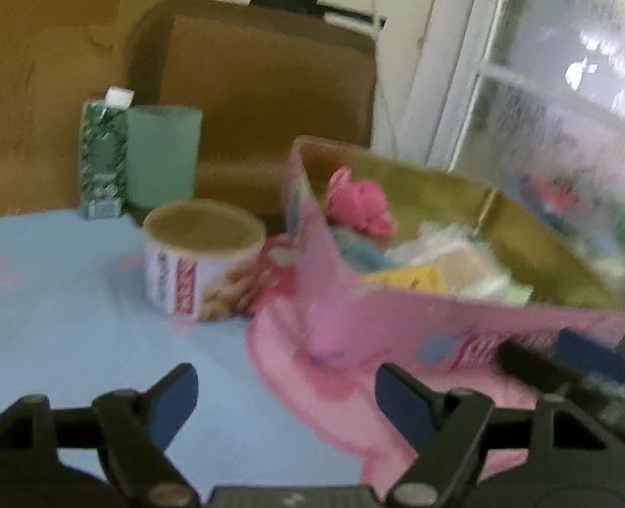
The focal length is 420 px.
### From the camera's viewpoint, is the surface at [14, 301] closer in than the surface at [84, 92]?
yes

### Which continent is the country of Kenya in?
Africa

### Report the depth value at the surface at [523, 422]. No need to be exact. Write numbers in words.
eight centimetres

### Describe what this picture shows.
A slightly blurry view past black gripper fingers shows a table with a blue and pink covering, holding a green cup, a patterned carton, a round tub and a pink open box with small items inside, beside a window.

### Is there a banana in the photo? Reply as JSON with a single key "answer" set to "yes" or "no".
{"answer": "no"}

### Say whether the desk at pixel [60, 292] is located less than 40 centimetres from the camera that shot this.
yes

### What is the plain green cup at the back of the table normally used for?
Holding drinks

